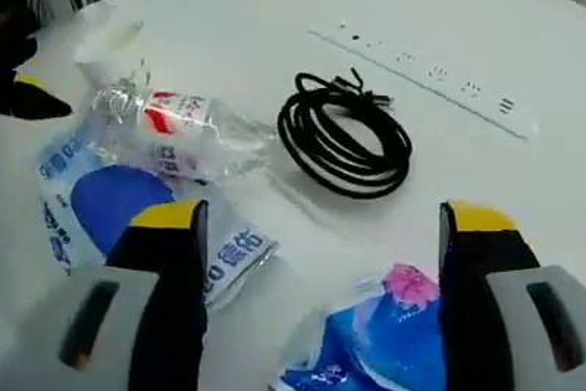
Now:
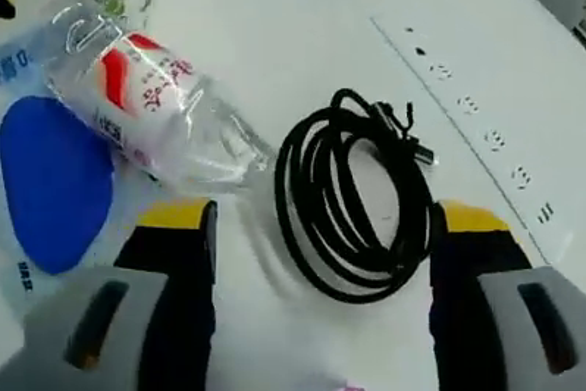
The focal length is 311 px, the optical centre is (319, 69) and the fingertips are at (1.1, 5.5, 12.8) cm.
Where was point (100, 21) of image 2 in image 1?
[124, 96]
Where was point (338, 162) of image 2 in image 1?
[318, 116]
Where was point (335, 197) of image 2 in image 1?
[327, 138]
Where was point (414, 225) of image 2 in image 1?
[393, 137]
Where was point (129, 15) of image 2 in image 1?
[140, 89]
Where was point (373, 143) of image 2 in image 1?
[340, 104]
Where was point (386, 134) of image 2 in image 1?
[347, 96]
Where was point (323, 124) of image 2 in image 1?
[297, 104]
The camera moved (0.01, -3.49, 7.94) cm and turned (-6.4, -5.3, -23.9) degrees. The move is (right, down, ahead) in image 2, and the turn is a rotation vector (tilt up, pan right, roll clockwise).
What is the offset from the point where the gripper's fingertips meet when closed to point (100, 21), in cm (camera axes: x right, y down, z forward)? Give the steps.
Match in image 1: (124, 96)
Lens distortion: too large to triangulate
Estimated depth ≈ 13.7 cm
Right of the camera ≈ -12.0 cm
Down from the camera ≈ -2.6 cm
From the fingertips = (right, down, depth) - fingertips = (-12.0, -2.6, 13.7) - (1.1, 5.5, 12.8) = (-13.1, -8.1, 0.9) cm
Would closing now pinch that exact spot? no
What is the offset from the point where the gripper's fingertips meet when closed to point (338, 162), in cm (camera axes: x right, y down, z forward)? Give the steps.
Match in image 1: (318, 116)
Lens distortion: small
Without the rotation = (318, 116) rotated by (6.4, 5.3, 23.9) degrees = (334, 83)
Shift in y = 83 - 162 = -79 px
Pixels from centre = 83 - 69 = 14 px
Depth = (focal length × move down - pixels from centre × move ahead) / shift = (311 × (-3.49) - 14 × 7.94) / (-79) = (-1085.39 - 111.16) / (-79) = -1196.55 / (-79) = 15.1 cm
Right of the camera ≈ 1.0 cm
Down from the camera ≈ 4.7 cm
From the fingertips = (right, down, depth) - fingertips = (1.0, 4.7, 15.1) - (1.1, 5.5, 12.8) = (-0.1, -0.8, 2.3) cm
Would closing now pinch that exact spot? no
